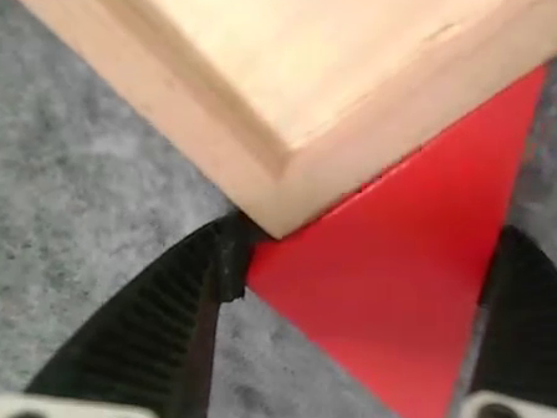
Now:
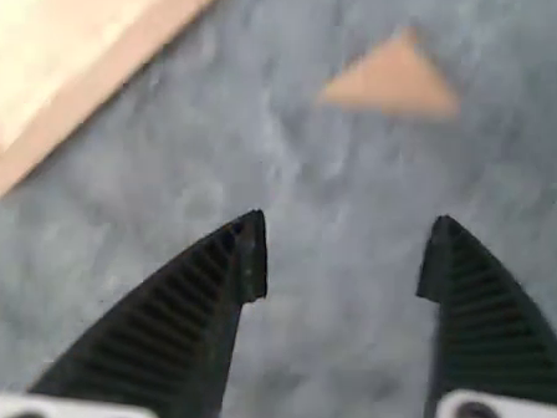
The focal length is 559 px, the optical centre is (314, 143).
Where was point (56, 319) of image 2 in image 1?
[316, 392]
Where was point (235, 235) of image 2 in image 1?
on the gripper
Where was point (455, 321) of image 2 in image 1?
on the gripper
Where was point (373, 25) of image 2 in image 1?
out of view
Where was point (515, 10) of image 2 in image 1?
out of view
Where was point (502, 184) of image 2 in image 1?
out of view
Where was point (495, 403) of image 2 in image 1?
on the gripper
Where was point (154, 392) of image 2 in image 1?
on the gripper
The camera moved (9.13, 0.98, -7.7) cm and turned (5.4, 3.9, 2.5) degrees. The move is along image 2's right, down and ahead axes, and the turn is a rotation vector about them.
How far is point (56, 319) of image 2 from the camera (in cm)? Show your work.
Same point in image 1: (316, 392)
Lens distortion: small
With the camera's turn undone = (316, 392) rotated by (-5.4, -3.9, -2.5) degrees = (290, 459)
Disparity in x = 290 − 56 = 234 px
Pixels from centre = 290 − 314 = -24 px
Depth = (focal length × move right − pixels from centre × move ahead) / disparity = (559 × 9.13 − (-24) × (-7.7)) / 234 = (5103.67 − 184.8) / 234 = 4918.87 / 234 = 21.0 cm
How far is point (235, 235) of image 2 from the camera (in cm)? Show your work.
Same point in image 1: it moves with the camera, so can't triangulate
Depth ≈ 11.7 cm
